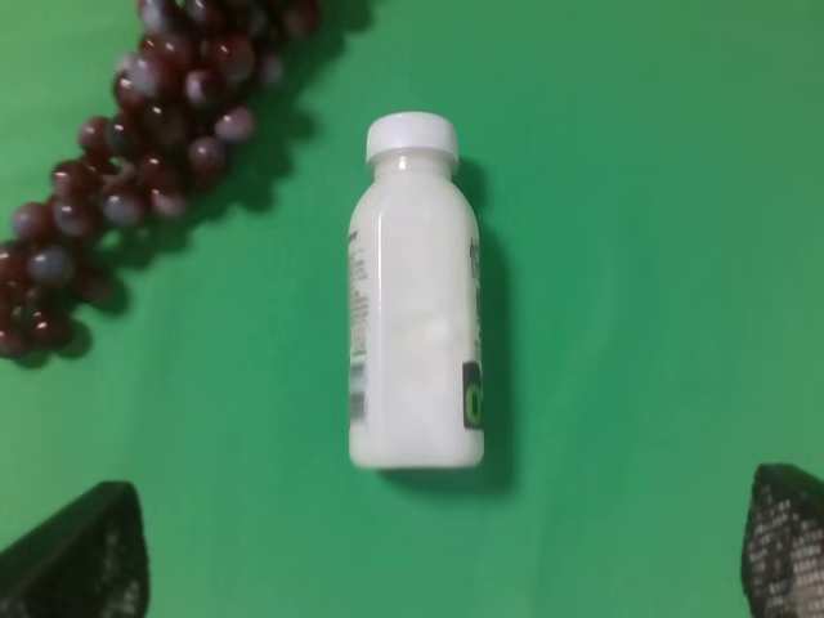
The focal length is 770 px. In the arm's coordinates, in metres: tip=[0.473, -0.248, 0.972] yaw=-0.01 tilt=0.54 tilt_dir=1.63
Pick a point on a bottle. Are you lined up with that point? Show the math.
Bottle: at (416, 393)
Spot straight below the gripper: (441, 461)
Offset right in the picture ≈ -0.009 m
Offset up in the picture ≈ 0.027 m
Picture right, in the arm's axes = (cos(yaw), sin(yaw)) = (cos(-0.01), sin(-0.01)) = (1.000, -0.010)
Picture up, in the arm's axes = (-sin(yaw), cos(yaw)) = (0.010, 1.000)
Move = offset right × picture right + offset up × picture up = -0.009 × (1.000, -0.010) + 0.027 × (0.010, 1.000) = (-0.009, 0.027) m
Goal = tip + move = (0.473, -0.248) + (-0.009, 0.027) = (0.464, -0.221) m
Distance to move = √((-0.009)² + 0.027²) = 0.028 m
Lined up (within 0.02 m)? 0.028 ≥ 0.02, so no
